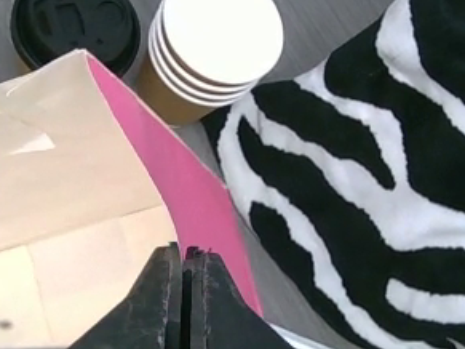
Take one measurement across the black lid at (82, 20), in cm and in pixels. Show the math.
Real size: about 8.7 cm
Edges: (11, 15), (139, 24)
Size in the image = sqrt((139 - 11)^2 + (24 - 15)^2) = 128 px
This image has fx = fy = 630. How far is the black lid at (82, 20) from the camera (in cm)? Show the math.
Distance from the camera = focal length * real size / size in the image = 630 * 8.7 / 128 = 42.8 cm
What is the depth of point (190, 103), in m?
0.461
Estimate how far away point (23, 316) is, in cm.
35.3
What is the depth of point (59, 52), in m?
0.407
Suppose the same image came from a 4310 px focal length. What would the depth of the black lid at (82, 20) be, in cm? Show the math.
Distance from the camera = focal length * real size / size in the image = 4310 * 8.7 / 128 = 292.9 cm
